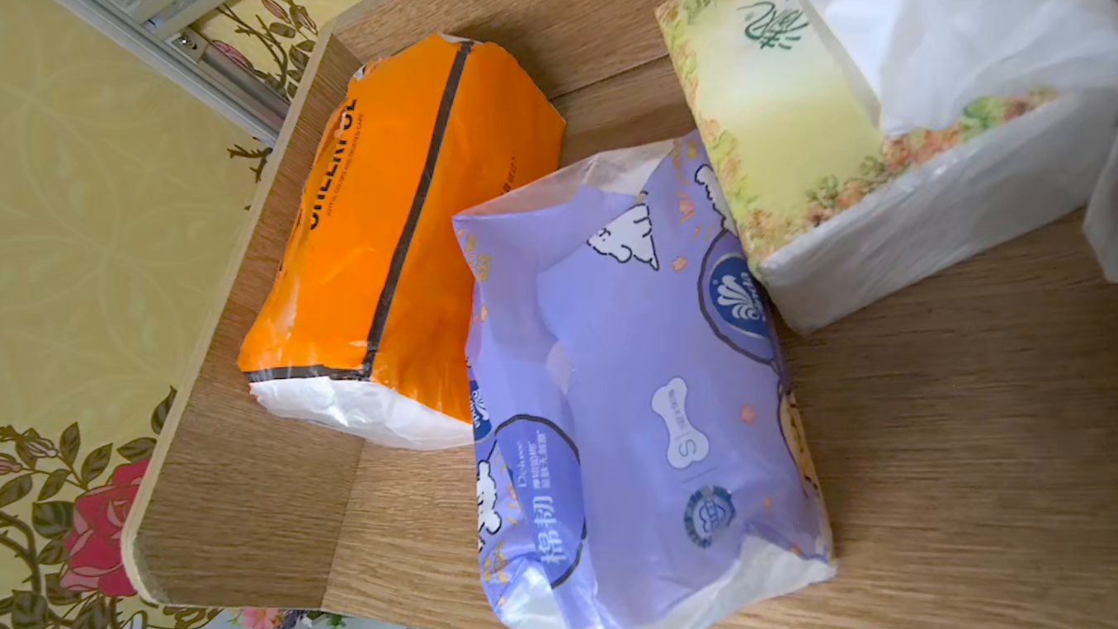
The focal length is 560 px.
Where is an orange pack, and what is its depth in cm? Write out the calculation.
Location: (408, 235)
Endpoints: (345, 430), (467, 41)
Apparent size = √((467 - 345)² + (430 - 41)²) = 408 px
Actual size ≈ 15.0 cm
Depth = focal length · actual size / apparent size = 560 · 15.0 / 408 = 20.6 cm
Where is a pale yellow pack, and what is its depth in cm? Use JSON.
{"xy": [784, 108], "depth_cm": 15.6}
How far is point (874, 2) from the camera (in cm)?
13.7
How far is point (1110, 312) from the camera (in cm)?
15.1
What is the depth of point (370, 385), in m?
0.184
